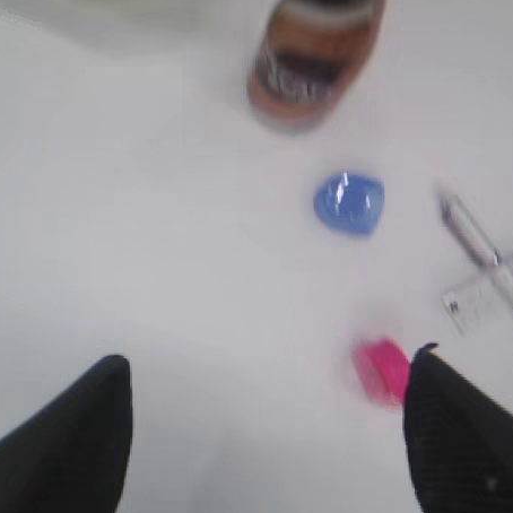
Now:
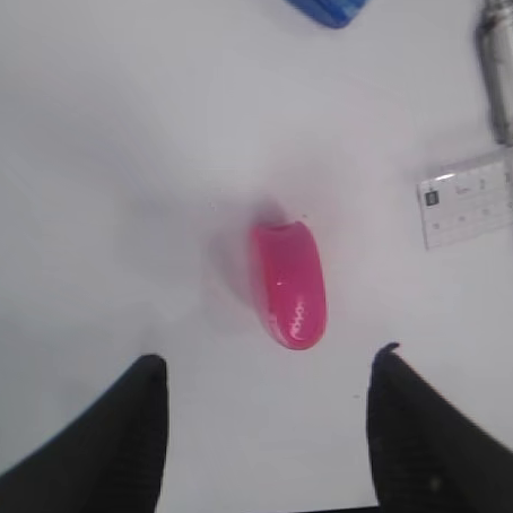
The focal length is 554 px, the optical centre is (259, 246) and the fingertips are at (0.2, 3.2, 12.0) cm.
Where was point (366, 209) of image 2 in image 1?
[417, 323]
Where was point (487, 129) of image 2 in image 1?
[469, 262]
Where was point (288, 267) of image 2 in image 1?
[390, 360]
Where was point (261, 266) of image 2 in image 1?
[373, 367]
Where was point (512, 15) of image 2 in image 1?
[456, 203]
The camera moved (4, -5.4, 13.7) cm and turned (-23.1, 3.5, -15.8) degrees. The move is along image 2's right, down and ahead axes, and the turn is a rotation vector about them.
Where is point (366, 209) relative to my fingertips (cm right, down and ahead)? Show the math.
In image 1: (417, 323)
Lens distortion: small
Without the rotation = (417, 323) rotated by (23.1, -3.5, 15.8) degrees = (387, 135)
Parallax in y = 135 - 209 = -74 px
Pixels from centre = 135 - 246 = -111 px
Depth = (focal length × move down - pixels from centre × move ahead) / parallax = (554 × (-5.4) - (-111) × 13.7) / (-74) = (-2991.6 - (-1520.7)) / (-74) = -1470.9 / (-74) = 19.9 cm
Right of the camera = (x - centre x) × depth / focal length = (366 - 259) × 19.9 / 554 = 3.8 cm
Down from the camera = (y - centre y) × depth / focal length = (209 - 246) × 19.9 / 554 = -1.3 cm
Offset = (right, down, depth) - fingertips = (3.8, -1.3, 19.9) - (0.2, 3.2, 12.0) = (3.6, -4.5, 7.9) cm
Between the fingers? no
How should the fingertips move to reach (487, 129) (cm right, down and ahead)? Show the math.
In image 1: (469, 262)
Lens distortion: small
Without the rotation = (469, 262) rotated by (23.1, -3.5, 15.8) degrees = (460, 90)
Parallax in y = 90 - 129 = -39 px
Pixels from centre = 90 - 246 = -156 px
Depth = (focal length × move down - pixels from centre × move ahead) / parallax = (554 × (-5.4) - (-156) × 13.7) / (-39) = (-2991.6 - (-2137.2)) / (-39) = -854.4 / (-39) = 21.9 cm
Right of the camera = (x - centre x) × depth / focal length = (487 - 259) × 21.9 / 554 = 9.0 cm
Down from the camera = (y - centre y) × depth / focal length = (129 - 246) × 21.9 / 554 = -4.6 cm
Offset = (right, down, depth) - fingertips = (9.0, -4.6, 21.9) - (0.2, 3.2, 12.0) = (8.8, -7.8, 9.9) cm
Between the fingers? no
